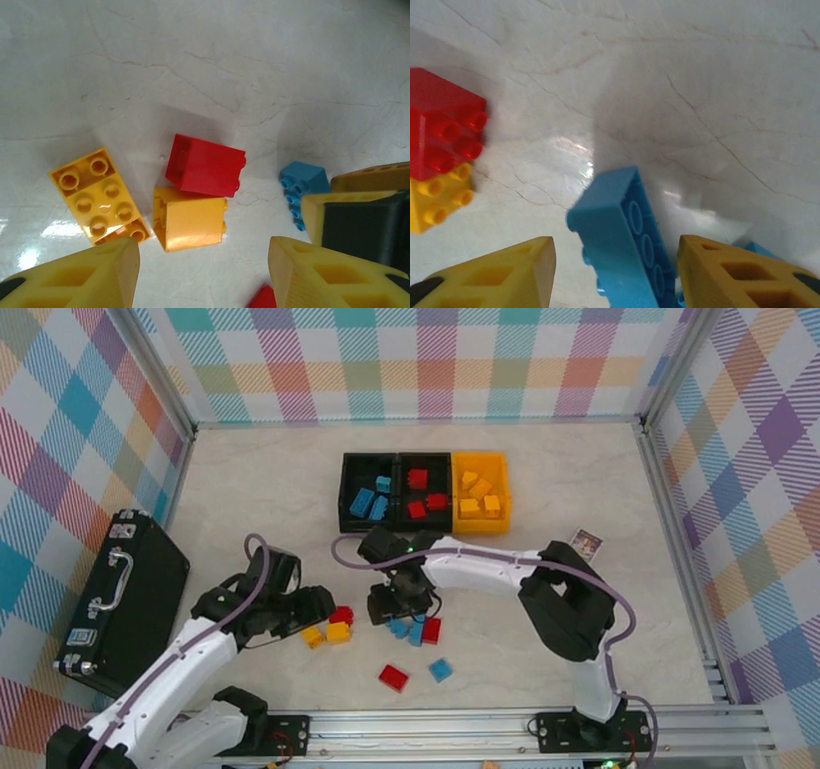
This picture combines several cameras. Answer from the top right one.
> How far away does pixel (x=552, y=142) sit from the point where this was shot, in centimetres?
11.5 cm
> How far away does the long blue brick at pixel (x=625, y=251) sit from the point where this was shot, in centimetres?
8.6 cm
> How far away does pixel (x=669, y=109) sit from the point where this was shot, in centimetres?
9.6 cm
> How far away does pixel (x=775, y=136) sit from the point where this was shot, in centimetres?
8.9 cm
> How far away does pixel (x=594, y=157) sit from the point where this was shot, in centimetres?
11.2 cm
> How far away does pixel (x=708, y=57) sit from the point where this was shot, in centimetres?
8.6 cm
